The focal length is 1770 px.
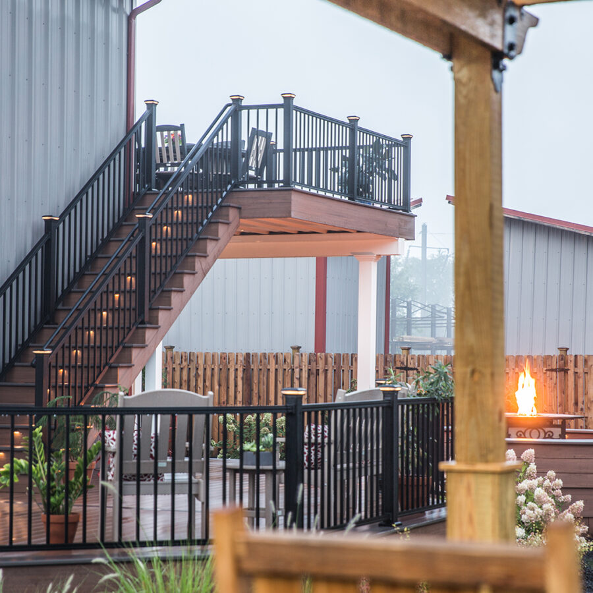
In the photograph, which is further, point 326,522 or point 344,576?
point 326,522

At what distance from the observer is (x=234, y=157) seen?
22.8 m

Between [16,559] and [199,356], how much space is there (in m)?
19.5

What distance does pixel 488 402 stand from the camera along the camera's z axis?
7.99 meters

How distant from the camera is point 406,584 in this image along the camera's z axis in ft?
11.7

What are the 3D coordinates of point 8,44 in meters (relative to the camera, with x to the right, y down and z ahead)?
(-3.32, -2.91, 20.45)

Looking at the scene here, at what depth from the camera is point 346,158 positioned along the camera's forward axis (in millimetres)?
24775

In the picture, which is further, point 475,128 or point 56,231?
point 56,231

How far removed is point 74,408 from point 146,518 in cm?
313

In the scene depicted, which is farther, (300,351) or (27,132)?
(300,351)

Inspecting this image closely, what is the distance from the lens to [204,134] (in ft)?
73.3

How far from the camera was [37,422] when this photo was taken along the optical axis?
15.3 metres

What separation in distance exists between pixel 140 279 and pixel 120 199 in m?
5.28

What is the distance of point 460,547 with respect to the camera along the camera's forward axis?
11.2 ft

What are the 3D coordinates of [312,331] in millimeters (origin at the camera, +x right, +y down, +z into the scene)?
(355, 760, 38909)

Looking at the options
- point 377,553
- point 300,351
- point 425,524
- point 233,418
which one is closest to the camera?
point 377,553

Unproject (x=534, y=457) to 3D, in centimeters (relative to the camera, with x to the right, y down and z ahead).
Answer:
(239, 161, 1774)

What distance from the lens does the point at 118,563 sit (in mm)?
11069

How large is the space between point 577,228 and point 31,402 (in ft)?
47.1

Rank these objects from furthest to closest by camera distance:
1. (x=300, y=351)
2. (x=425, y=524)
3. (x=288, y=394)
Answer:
(x=300, y=351) → (x=425, y=524) → (x=288, y=394)

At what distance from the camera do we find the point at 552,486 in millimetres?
15710

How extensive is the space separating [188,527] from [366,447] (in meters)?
2.92

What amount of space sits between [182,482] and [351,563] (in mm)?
8834
